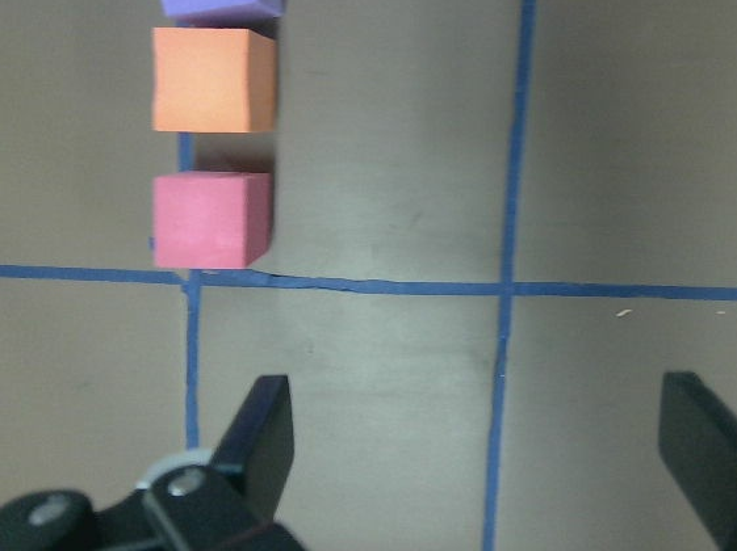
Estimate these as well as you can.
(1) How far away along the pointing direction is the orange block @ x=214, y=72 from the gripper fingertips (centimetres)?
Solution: 24 cm
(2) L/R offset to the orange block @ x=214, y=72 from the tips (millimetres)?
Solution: 151 mm left
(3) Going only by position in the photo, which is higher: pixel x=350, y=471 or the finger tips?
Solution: the finger tips
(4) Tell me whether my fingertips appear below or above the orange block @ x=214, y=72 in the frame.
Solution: below
